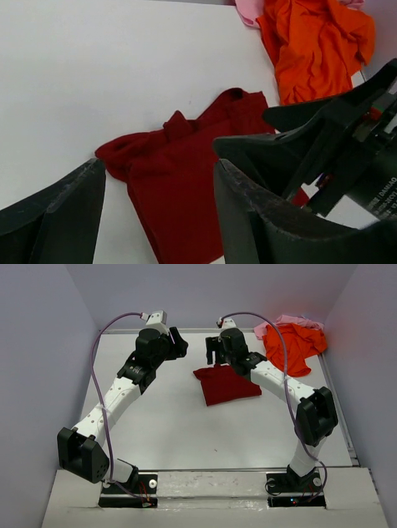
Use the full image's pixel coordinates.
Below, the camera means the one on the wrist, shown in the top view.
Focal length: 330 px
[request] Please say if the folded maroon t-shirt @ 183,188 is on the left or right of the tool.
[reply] right
